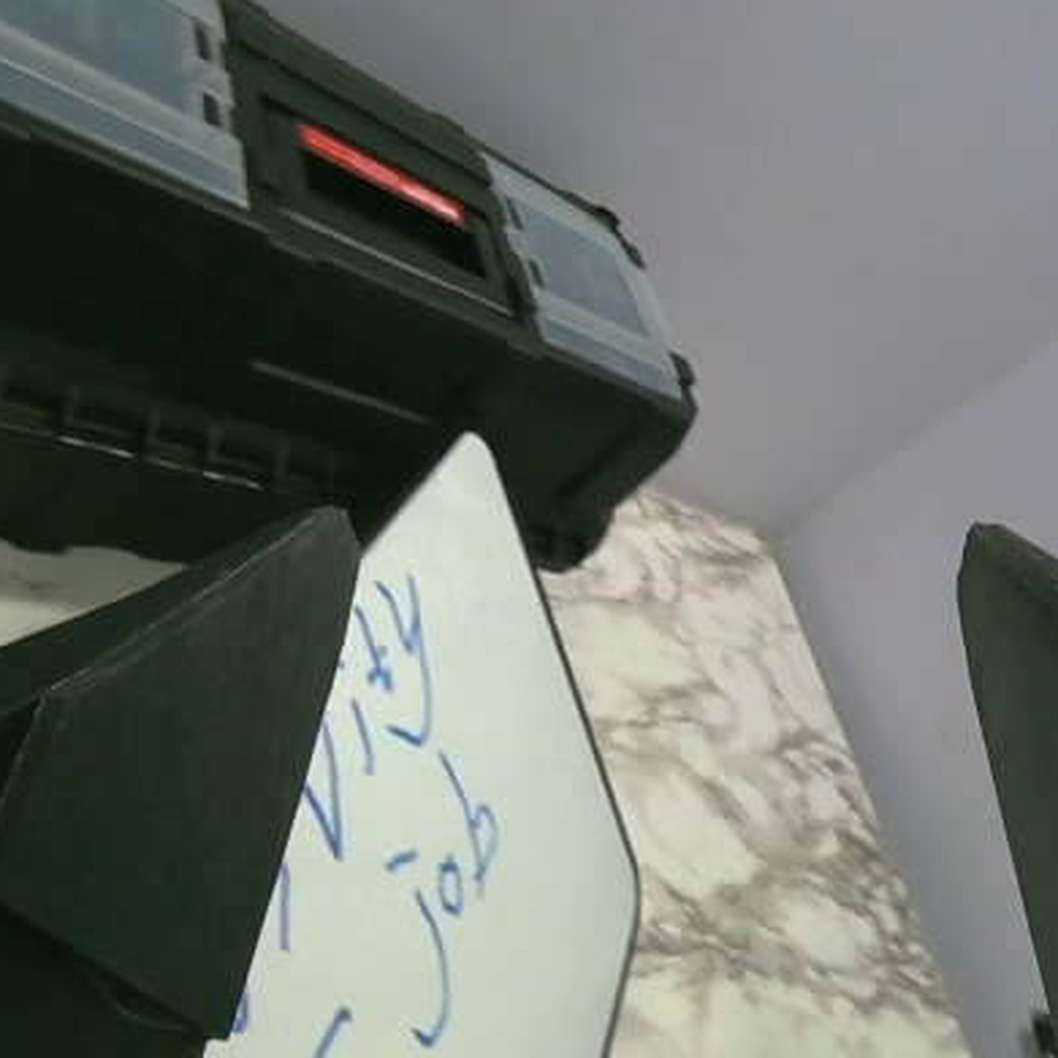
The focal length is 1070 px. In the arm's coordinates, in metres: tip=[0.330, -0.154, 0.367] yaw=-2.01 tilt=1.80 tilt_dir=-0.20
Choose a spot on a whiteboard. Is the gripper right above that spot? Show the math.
Whiteboard: at (454, 902)
Spot straight below the gripper: (117, 975)
Offset right in the picture: about 0.129 m
Offset up in the picture: about 0.125 m
Picture right, in the arm's axes = (cos(yaw), sin(yaw)) = (cos(-2.01), sin(-2.01)) = (-0.425, -0.905)
Picture up, in the arm's axes = (-sin(yaw), cos(yaw)) = (0.905, -0.425)
Move = offset right * picture right + offset up * picture up = 0.129 * (-0.425, -0.905) + 0.125 * (0.905, -0.425) = (0.058, -0.170) m
Target = tip + move = (0.330, -0.154) + (0.058, -0.170) = (0.388, -0.324) m
Distance to move = sqrt(0.058^2 + (-0.170)^2) = 0.180 m
Lined up (within 0.02 m)? 0.180 >= 0.02, so no
